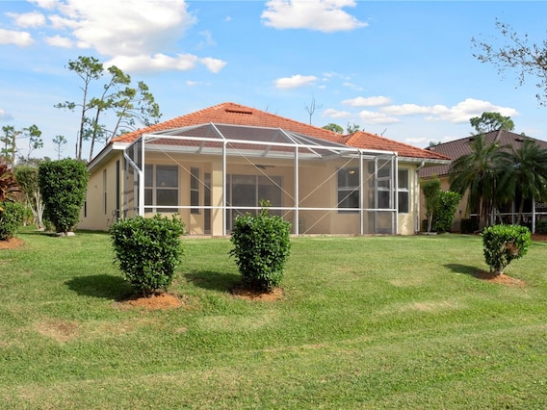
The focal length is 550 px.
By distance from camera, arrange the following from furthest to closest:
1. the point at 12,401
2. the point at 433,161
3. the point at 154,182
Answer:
the point at 433,161 > the point at 154,182 > the point at 12,401

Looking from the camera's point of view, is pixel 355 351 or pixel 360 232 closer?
pixel 355 351

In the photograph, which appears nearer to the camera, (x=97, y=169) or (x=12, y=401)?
(x=12, y=401)

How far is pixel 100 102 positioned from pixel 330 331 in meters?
35.3

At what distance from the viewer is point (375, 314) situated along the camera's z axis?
8.03 m

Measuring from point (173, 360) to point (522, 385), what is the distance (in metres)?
3.52

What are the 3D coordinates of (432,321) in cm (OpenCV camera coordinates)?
(231, 169, 802)

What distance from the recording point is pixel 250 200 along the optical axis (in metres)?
17.2

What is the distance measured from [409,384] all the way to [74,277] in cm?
547

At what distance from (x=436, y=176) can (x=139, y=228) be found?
20.1 meters

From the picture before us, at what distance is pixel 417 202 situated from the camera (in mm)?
19081

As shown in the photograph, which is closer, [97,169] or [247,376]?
[247,376]

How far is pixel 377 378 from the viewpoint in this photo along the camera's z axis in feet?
17.6

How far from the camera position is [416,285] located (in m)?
9.56

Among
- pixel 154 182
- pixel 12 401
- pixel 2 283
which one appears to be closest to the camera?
pixel 12 401

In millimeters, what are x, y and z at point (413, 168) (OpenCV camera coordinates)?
(4872, -1257, 19251)

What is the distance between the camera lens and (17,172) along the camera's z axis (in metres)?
21.4

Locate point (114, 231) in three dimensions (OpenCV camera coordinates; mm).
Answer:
(-2212, 367, 7577)

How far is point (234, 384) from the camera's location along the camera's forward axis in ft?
16.8

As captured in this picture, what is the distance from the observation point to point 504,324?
26.4 ft

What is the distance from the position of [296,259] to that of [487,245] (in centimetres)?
369

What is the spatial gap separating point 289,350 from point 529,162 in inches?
681

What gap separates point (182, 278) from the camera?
28.7ft
